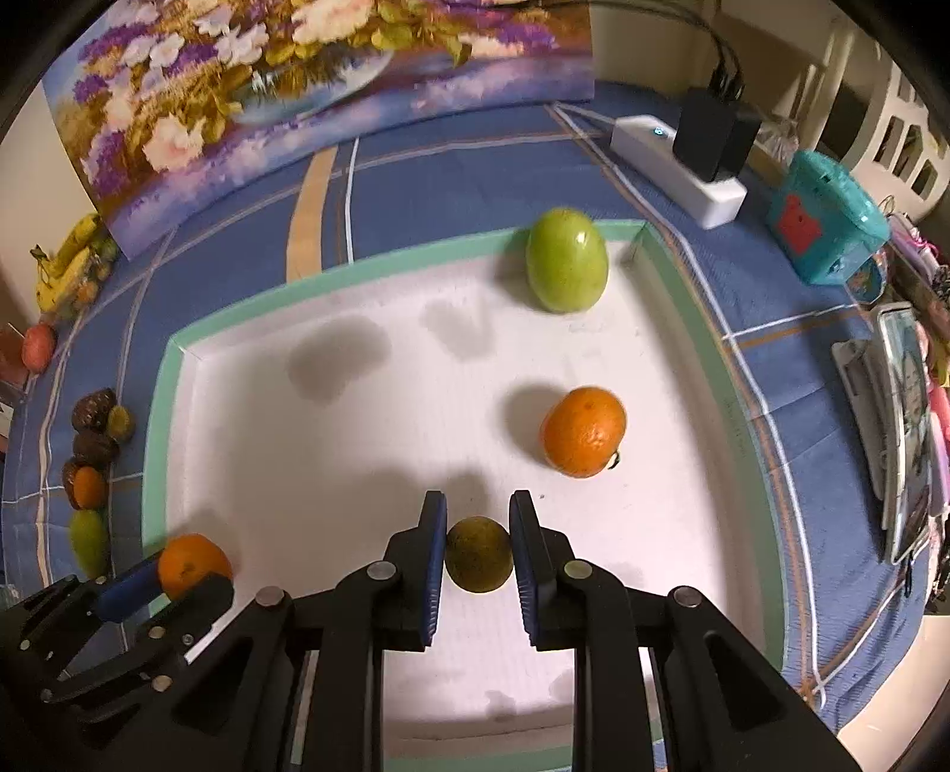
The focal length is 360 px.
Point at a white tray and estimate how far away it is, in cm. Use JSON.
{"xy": [308, 411], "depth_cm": 17.0}
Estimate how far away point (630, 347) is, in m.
0.166
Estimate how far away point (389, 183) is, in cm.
22.8
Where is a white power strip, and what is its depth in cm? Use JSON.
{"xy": [641, 140], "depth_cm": 19.9}
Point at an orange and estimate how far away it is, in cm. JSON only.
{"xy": [582, 432], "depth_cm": 12.1}
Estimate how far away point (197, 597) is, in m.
0.098
